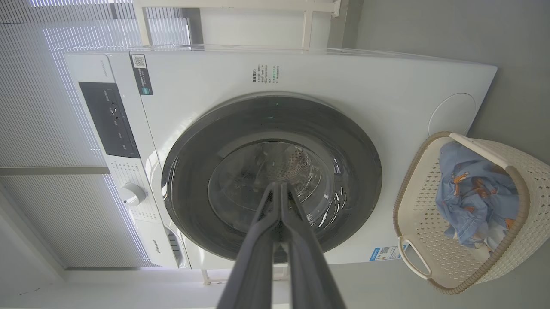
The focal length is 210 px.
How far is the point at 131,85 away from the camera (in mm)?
353

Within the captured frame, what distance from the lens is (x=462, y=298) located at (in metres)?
0.46

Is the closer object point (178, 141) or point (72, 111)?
point (178, 141)

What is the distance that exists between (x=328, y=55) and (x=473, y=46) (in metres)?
0.36

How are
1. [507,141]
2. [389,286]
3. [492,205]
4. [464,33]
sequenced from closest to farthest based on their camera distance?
[492,205]
[507,141]
[464,33]
[389,286]

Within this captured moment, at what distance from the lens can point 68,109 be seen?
1087 mm

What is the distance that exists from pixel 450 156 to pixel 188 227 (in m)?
0.54

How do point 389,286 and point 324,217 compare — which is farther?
point 389,286

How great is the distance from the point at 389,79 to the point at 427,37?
13.86 inches

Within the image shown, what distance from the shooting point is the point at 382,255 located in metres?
0.62

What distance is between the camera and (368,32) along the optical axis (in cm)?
87.8

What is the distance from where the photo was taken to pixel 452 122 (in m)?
0.41

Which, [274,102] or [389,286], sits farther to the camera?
[389,286]

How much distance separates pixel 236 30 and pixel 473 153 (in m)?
1.05

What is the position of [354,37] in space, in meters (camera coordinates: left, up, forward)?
(-0.379, 0.554, 0.971)

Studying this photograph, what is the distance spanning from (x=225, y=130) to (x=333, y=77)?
207mm

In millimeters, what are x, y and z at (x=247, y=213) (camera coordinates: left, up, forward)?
(67, -151, 543)

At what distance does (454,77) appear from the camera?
37.0 cm

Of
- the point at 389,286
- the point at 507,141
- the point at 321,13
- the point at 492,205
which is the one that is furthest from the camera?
the point at 321,13

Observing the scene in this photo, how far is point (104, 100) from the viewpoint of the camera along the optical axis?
36.5 centimetres

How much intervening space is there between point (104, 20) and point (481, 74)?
1330 mm

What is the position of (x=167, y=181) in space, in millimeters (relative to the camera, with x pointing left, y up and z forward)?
(202, -50, 402)

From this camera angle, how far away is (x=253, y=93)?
1.230ft
